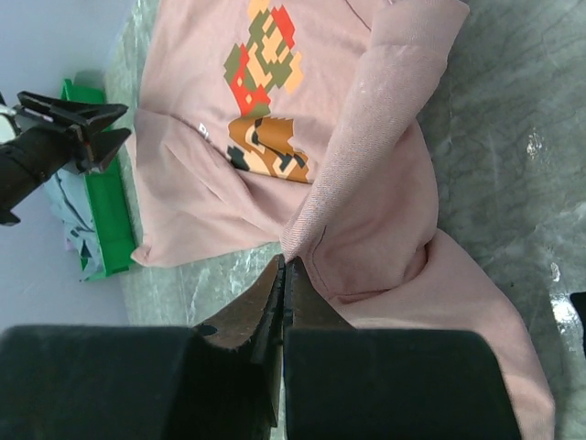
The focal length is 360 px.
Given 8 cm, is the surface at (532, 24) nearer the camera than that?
nope
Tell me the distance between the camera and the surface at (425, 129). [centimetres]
21.0
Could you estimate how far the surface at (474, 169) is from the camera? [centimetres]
19.2
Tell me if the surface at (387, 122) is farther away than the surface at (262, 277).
yep
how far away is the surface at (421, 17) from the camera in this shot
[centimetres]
14.8
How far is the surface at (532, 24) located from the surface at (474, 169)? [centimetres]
7.0
